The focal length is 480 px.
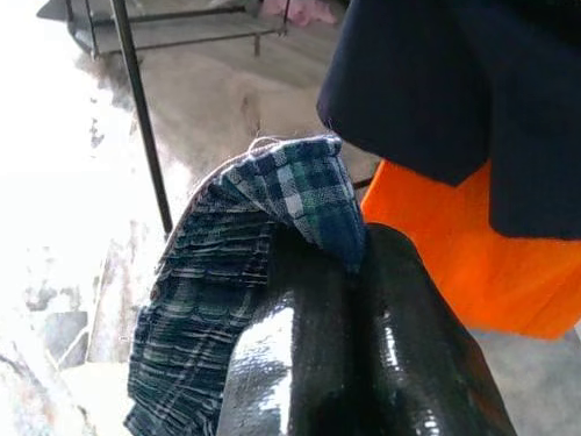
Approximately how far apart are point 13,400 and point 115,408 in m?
0.144

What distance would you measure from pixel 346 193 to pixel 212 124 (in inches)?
43.04

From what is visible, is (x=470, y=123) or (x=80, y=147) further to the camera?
(x=80, y=147)

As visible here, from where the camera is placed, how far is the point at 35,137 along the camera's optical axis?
101.0 cm

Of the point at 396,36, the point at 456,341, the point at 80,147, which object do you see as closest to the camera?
the point at 456,341

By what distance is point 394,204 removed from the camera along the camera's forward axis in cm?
61.0

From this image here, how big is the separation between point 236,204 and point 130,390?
0.072 meters

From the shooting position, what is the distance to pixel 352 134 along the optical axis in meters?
0.492

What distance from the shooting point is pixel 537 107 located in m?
0.383

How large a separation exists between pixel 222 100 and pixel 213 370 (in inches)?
44.44

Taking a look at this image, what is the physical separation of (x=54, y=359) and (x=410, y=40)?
2.277ft

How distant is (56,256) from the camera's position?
0.848m

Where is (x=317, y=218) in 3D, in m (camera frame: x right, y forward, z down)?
(0.004, 0.074, 0.000)

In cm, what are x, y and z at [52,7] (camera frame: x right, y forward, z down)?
(-61.3, 121.0, -54.4)

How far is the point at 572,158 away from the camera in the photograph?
15.96 inches

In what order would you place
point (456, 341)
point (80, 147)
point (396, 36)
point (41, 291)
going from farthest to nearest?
point (80, 147), point (41, 291), point (396, 36), point (456, 341)

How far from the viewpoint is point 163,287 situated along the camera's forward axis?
113mm

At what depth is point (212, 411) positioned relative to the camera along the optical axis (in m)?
0.123

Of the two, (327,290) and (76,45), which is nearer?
(327,290)

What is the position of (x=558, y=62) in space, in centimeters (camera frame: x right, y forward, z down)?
(20.8, 35.0, -12.1)

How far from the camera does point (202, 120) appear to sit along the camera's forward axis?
3.700 feet

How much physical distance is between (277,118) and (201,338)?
1103 millimetres
